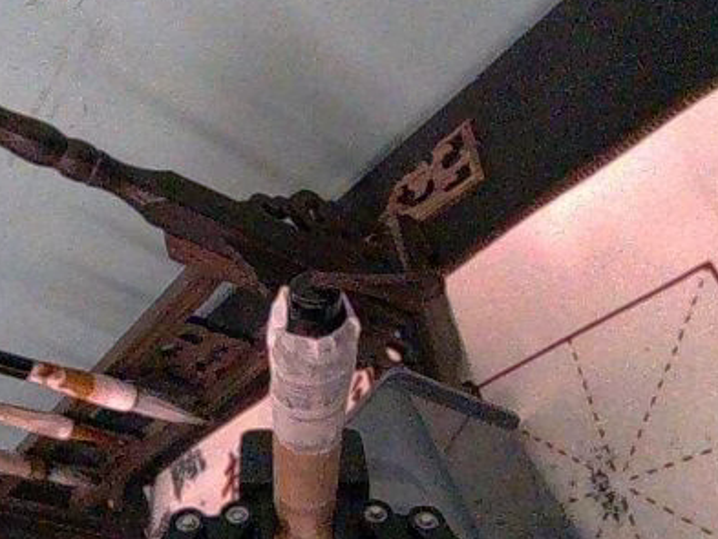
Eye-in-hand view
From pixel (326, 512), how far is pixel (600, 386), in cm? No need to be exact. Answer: About 12 cm
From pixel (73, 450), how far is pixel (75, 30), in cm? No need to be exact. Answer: About 20 cm
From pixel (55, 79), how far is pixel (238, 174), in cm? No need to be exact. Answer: About 11 cm
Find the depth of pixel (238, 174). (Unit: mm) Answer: About 384 mm
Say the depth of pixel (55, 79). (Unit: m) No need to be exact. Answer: About 0.32 m
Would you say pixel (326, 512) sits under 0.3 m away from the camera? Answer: Yes
